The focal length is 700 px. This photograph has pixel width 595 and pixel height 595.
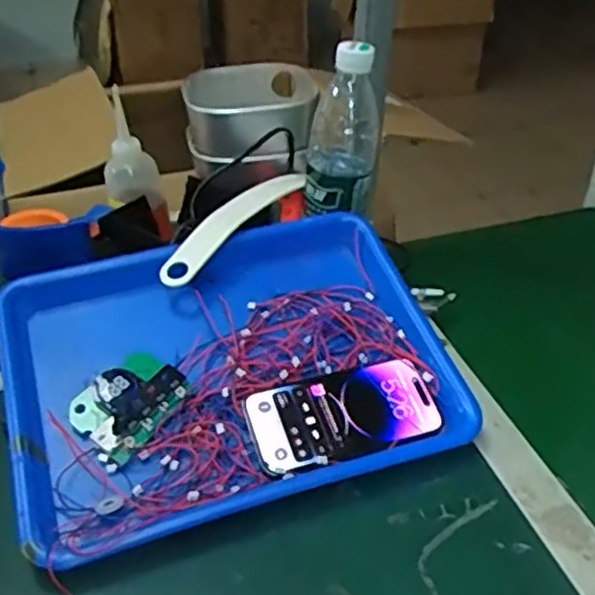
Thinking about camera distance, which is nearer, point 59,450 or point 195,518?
point 195,518

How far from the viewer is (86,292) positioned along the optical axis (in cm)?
59.3

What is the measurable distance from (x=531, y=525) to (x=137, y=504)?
26.9cm

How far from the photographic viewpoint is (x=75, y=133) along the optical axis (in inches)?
51.12

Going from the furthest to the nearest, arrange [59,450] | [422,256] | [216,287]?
[422,256] → [216,287] → [59,450]

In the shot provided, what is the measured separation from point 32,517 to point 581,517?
14.50 inches

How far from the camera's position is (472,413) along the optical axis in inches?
20.74

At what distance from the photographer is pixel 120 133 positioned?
2.313 ft

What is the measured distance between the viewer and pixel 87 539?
456mm

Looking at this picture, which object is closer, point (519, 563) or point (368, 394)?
point (519, 563)

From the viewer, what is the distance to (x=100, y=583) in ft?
1.435

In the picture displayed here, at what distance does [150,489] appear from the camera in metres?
0.492

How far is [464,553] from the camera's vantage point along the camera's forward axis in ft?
1.516

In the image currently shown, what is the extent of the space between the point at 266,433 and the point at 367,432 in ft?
0.250

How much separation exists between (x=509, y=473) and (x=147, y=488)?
260 mm

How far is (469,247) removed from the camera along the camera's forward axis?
0.952m

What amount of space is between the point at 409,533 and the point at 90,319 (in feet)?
1.030

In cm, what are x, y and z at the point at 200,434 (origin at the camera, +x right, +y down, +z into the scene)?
(-7.2, 10.1, 51.7)

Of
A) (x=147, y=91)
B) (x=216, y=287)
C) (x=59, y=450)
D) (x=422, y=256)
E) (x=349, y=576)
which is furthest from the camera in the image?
(x=147, y=91)

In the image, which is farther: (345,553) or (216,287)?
(216,287)

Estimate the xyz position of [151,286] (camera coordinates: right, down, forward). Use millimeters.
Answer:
(-127, -10, 606)

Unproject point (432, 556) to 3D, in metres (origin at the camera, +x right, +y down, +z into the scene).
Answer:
(0.088, 0.169, 0.461)

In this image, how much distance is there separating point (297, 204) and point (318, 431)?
264 mm
